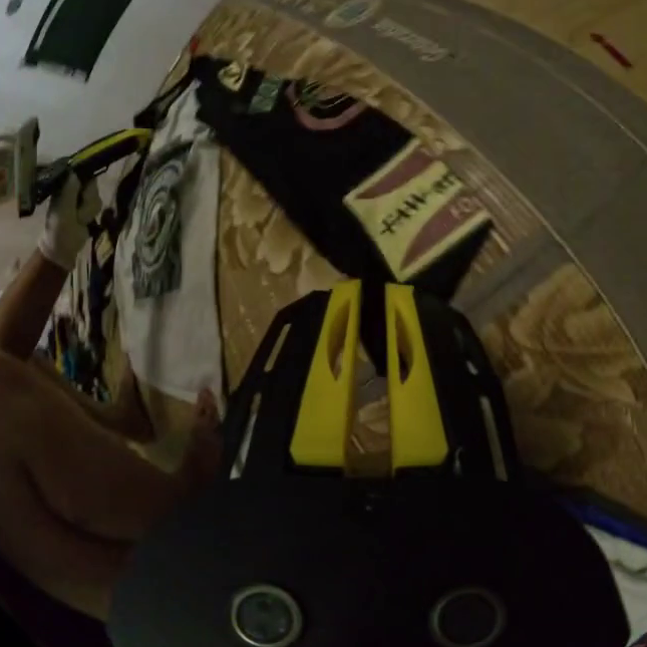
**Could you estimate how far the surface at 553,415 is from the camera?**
0.153m.

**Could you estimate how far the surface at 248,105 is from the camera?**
0.319m.

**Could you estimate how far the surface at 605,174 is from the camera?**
0.111m.

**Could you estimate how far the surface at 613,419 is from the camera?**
0.124m.

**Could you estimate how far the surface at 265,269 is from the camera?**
0.316m.

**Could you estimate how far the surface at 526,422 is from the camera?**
0.165m.

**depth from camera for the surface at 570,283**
0.140m.

